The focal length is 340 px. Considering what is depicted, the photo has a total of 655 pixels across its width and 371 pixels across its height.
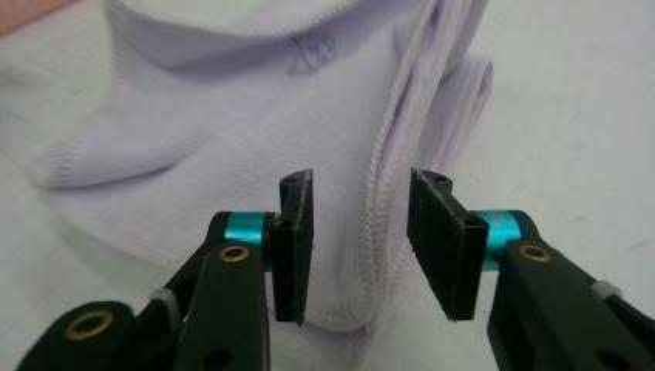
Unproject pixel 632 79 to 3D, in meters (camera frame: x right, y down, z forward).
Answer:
(0.183, -0.063, 0.200)

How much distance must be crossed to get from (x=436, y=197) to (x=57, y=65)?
0.35m

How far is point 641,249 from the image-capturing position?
139 mm

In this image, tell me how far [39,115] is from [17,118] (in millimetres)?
17

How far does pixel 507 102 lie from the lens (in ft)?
0.65

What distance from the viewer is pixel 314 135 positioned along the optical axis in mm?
190

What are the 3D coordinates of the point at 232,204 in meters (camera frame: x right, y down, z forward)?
(-0.048, 0.010, 0.172)

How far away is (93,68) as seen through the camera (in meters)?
0.28

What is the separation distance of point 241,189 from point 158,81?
0.414 feet

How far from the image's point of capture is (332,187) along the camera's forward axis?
0.17 m

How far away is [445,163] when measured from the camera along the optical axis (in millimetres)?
172

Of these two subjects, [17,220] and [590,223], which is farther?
[17,220]

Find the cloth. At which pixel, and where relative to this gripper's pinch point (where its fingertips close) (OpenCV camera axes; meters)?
[234, 116], offset (-0.067, -0.050, 0.099)

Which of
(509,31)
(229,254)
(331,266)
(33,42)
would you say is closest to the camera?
(229,254)

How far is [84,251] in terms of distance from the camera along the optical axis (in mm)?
168

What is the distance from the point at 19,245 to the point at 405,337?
0.653 ft

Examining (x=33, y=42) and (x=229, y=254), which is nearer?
(x=229, y=254)

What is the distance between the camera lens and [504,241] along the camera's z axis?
7.5cm
